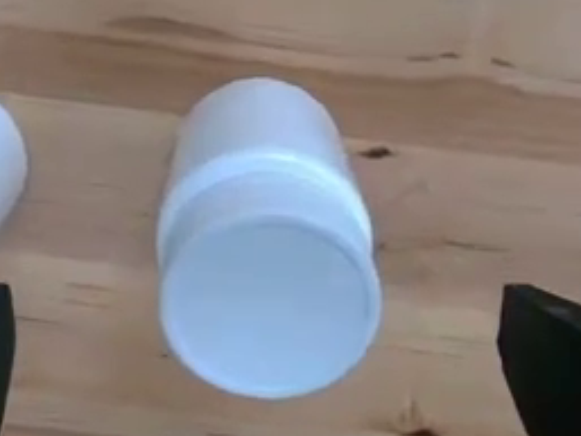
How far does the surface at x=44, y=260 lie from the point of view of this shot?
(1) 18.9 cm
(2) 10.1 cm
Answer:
(1) 18.9 cm
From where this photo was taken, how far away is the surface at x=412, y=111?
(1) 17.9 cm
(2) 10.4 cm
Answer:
(1) 17.9 cm
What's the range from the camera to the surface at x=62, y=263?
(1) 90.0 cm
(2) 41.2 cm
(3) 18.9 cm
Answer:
(3) 18.9 cm
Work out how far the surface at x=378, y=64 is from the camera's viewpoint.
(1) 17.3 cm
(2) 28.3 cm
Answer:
(1) 17.3 cm
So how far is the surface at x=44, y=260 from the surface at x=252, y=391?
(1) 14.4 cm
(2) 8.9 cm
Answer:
(2) 8.9 cm
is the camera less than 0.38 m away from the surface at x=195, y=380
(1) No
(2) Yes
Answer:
(2) Yes
